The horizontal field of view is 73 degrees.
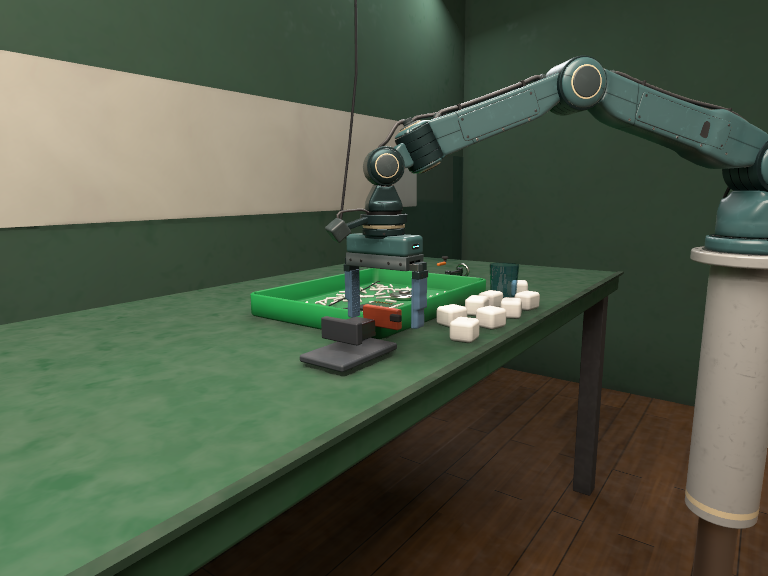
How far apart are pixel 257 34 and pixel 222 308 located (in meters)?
1.052

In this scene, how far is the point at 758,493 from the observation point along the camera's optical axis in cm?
91.4

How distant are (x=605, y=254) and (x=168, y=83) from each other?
6.888ft

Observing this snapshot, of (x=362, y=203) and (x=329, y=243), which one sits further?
(x=362, y=203)

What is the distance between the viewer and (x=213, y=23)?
160.0 cm

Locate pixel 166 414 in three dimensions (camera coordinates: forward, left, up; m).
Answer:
(0.626, 0.265, -0.154)

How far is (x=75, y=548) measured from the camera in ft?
1.281

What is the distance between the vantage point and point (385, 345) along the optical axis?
2.743ft

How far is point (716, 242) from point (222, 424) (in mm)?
833

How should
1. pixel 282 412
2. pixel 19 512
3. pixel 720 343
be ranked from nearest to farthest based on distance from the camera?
1. pixel 19 512
2. pixel 282 412
3. pixel 720 343

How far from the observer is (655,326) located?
250.3 cm

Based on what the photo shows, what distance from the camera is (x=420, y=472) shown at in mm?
1905

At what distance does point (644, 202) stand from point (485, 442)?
1367 millimetres

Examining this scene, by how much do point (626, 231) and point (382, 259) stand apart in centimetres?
214.6

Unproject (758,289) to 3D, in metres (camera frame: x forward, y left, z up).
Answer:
(0.841, -0.612, -0.002)

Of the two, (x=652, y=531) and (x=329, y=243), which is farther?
(x=329, y=243)

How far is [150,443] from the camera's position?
55.4 cm

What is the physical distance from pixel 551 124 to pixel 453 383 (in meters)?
2.228

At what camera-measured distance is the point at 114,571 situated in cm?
37.1

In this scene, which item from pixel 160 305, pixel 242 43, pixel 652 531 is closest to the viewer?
pixel 160 305

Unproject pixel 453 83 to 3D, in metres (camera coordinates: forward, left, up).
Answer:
(2.802, -0.379, 1.114)

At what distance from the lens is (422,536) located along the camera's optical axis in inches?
61.10

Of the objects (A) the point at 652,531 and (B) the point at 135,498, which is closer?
(B) the point at 135,498
